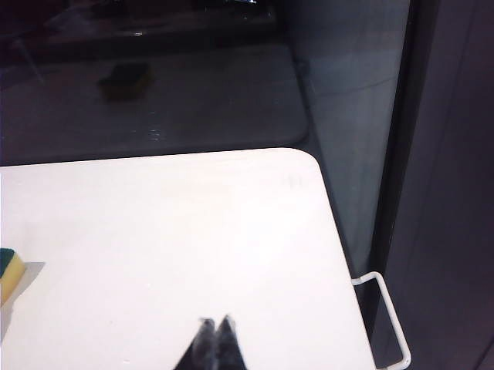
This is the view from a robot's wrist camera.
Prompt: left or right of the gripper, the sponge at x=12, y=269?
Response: Left.

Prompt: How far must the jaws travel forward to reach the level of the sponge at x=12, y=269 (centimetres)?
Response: 16.1 cm.

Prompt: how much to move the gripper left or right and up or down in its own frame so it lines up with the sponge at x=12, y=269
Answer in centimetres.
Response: Left 20.7 cm, down 14.7 cm.

